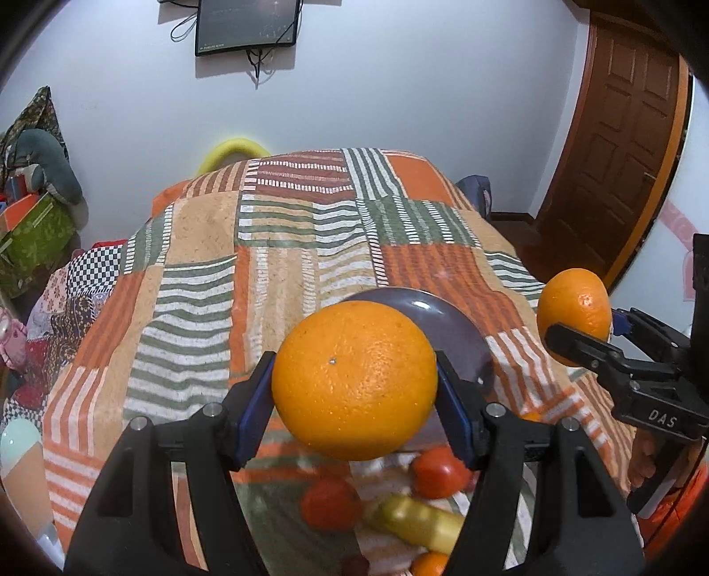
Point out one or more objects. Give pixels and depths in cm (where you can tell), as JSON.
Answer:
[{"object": "red tomatoes", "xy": [439, 472], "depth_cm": 16.4}, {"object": "patchwork striped blanket", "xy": [284, 248], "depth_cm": 38.2}, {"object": "yellow banana-like fruit", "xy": [417, 519]}, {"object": "glossy grey-purple round plate", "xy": [461, 328], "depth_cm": 30.3}]

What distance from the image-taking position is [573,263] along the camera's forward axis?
149.8 centimetres

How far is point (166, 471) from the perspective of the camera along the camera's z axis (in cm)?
5.3

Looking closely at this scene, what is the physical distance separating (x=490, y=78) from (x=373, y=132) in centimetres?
78.1

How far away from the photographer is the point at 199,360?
263 mm

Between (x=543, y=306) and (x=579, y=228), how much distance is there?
1.984 metres

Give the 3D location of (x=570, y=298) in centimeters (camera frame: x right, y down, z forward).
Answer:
(12.9, 0.8, 12.6)

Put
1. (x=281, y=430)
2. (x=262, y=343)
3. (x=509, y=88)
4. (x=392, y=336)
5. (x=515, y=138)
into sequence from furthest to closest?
(x=515, y=138) → (x=509, y=88) → (x=262, y=343) → (x=281, y=430) → (x=392, y=336)

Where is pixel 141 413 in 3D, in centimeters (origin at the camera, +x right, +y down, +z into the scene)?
(-20.7, 12.3, 18.1)

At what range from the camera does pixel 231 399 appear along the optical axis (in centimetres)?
7.8

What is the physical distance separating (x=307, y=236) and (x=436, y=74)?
1210 millimetres

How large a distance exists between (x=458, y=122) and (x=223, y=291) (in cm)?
145.3

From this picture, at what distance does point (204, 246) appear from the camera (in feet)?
1.174

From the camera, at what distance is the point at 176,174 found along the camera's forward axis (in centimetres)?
96.7

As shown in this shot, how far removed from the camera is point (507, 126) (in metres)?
1.277

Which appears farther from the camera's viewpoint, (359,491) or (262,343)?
(262,343)

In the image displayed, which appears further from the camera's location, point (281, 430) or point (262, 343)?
point (262, 343)

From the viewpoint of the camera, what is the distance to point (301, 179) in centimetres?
46.9
